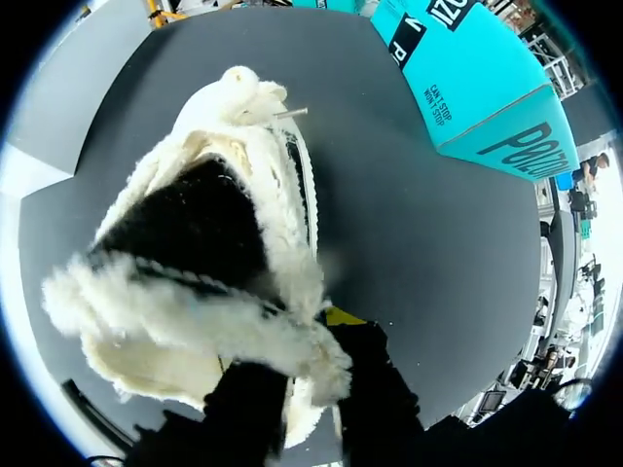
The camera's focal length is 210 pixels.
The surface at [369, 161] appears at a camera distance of 16 cm.
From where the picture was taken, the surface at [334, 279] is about 15 cm away.
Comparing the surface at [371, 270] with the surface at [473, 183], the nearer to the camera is the surface at [371, 270].
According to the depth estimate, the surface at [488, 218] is 19 cm from the camera.
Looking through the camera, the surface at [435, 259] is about 17 cm away.
